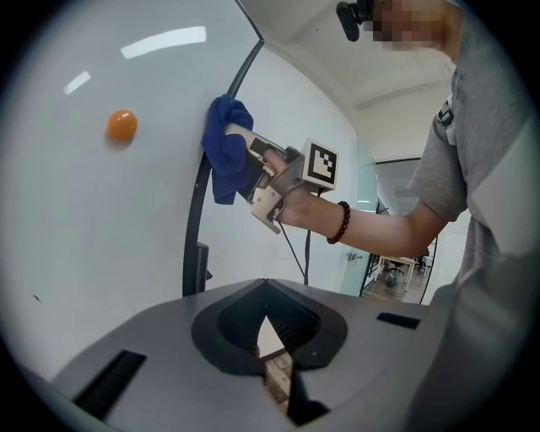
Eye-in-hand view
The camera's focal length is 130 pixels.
the spot at x=186, y=196 or the spot at x=348, y=226 in front: The spot at x=186, y=196
camera proximity the spot at x=263, y=121 vs the spot at x=359, y=181: The spot at x=263, y=121
camera-to-spot at x=252, y=137 distance: 0.163 m
the spot at x=292, y=187 depth estimate: 0.176 m
Distance (the spot at x=252, y=137, the spot at x=292, y=187): 0.092 m
